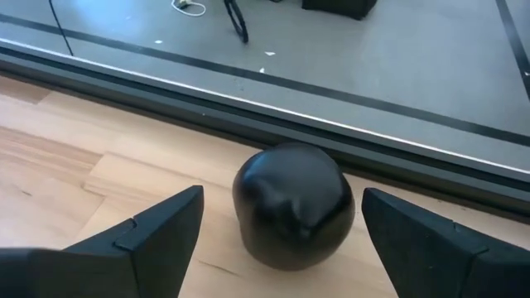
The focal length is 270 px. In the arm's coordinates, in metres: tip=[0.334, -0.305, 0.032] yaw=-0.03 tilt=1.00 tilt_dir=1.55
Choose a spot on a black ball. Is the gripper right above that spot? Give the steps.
Black ball: pixel (291, 190)
Where the gripper would land: (289, 197)
Error right in the picture ≈ 0.002 m
Error up in the picture ≈ 0.004 m
Picture right, in the arm's axes = (cos(yaw), sin(yaw)) = (cos(-0.03), sin(-0.03)) = (1.000, -0.030)
Picture up, in the arm's axes = (-sin(yaw), cos(yaw)) = (0.030, 1.000)
Move = error right × picture right + error up × picture up = 0.002 × (1.000, -0.030) + 0.004 × (0.030, 1.000) = (0.002, 0.004) m
Target = tip + move = (0.334, -0.305) + (0.002, 0.004) = (0.336, -0.301) m
Length of the move = √(0.002² + 0.004²) = 0.004 m
Lined up (within 0.02 m)? 0.004 < 0.02, so yes
